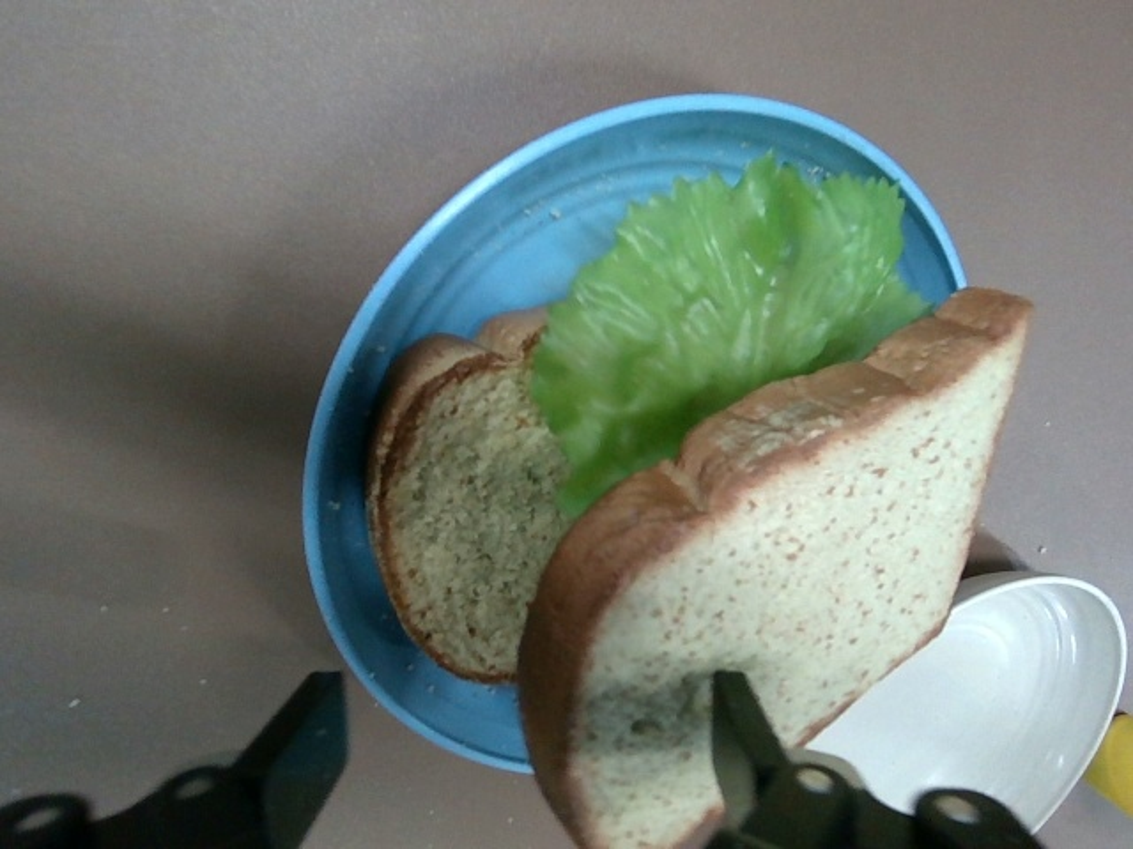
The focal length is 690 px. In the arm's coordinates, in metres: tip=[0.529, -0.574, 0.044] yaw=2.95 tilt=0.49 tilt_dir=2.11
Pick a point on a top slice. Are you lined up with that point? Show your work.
Top slice: pixel (804, 549)
Where the gripper would land: (529, 691)
Gap right in the picture: about 0.048 m
Gap up in the picture: about 0.049 m
Picture right, in the arm's axes = (cos(yaw), sin(yaw)) = (cos(2.95), sin(2.95)) = (-0.982, 0.190)
Picture up, in the arm's axes = (-sin(yaw), cos(yaw)) = (-0.190, -0.982)
Move = gap right * picture right + gap up * picture up = 0.048 * (-0.982, 0.190) + 0.049 * (-0.190, -0.982) = (-0.056, -0.039) m
Target = tip + move = (0.529, -0.574) + (-0.056, -0.039) = (0.473, -0.613) m
Distance to move = sqrt((-0.056)^2 + (-0.039)^2) = 0.068 m
Lined up (within 0.02 m)? 0.068 >= 0.02, so no
